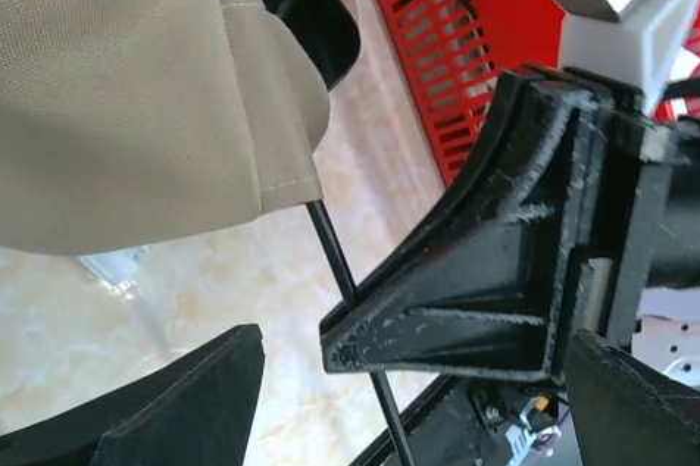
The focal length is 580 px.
**Question:** left or right for the tan cloth at (122, 103)
**Answer:** Left.

**Question:** With 79 mm more along my pointing direction, would I still be short of the tan cloth at (122, 103)?
**Answer:** No.

